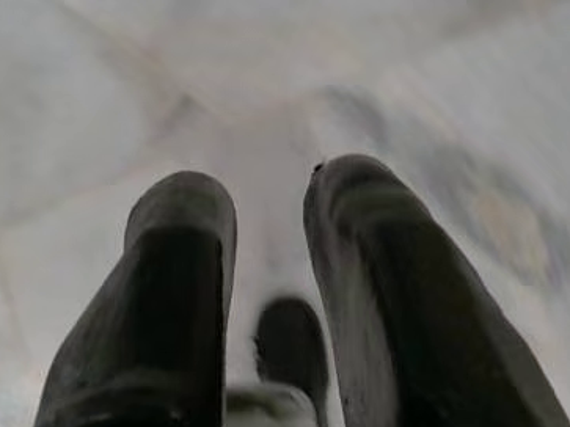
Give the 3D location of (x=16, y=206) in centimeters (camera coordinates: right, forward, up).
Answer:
(-28.9, 67.9, 0.7)

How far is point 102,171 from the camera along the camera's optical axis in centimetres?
66.9

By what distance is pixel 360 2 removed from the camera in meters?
0.647

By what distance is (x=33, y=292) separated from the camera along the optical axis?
66.8 cm

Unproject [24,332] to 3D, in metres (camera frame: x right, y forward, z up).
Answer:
(-0.279, 0.666, -0.127)

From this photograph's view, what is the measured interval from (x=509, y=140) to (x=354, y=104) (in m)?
0.152

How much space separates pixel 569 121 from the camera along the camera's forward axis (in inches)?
24.17

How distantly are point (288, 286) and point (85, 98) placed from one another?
0.294m

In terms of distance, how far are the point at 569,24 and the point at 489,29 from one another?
73 mm

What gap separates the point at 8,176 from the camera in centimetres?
68.4

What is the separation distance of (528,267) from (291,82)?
0.292 meters

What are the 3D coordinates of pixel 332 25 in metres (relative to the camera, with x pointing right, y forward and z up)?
(0.046, 0.649, 0.186)

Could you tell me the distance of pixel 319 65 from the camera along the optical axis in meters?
0.647

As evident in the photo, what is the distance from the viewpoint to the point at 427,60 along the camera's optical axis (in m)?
0.634

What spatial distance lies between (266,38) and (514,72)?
24.4 centimetres

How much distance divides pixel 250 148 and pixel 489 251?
254 mm

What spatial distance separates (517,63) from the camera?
624 millimetres

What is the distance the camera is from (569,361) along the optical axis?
1.967ft
